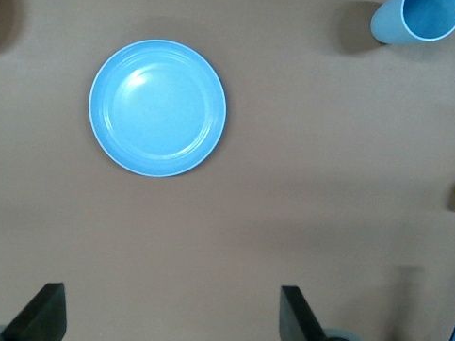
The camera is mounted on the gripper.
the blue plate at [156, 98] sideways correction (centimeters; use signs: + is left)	5.0
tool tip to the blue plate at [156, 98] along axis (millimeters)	396
